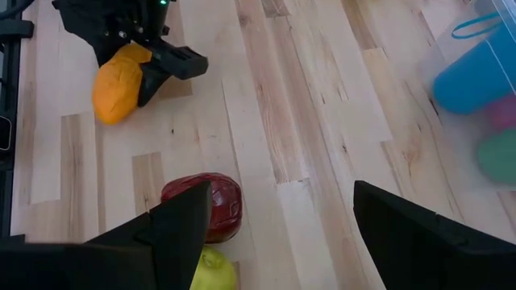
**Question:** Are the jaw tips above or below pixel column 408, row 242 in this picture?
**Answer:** above

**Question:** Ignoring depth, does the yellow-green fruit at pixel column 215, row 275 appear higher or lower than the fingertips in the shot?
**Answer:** lower

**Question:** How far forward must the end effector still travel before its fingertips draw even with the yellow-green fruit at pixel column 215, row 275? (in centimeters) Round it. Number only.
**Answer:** 9

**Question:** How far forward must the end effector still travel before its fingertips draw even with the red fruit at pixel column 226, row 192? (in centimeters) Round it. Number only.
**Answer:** 14

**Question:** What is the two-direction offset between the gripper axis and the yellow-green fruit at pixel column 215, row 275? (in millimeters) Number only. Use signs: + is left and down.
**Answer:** (+52, +147)

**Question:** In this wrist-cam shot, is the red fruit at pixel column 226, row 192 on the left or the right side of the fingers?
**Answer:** left

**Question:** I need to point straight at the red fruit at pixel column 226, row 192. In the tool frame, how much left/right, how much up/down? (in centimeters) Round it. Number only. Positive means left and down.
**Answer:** (+4, +8)

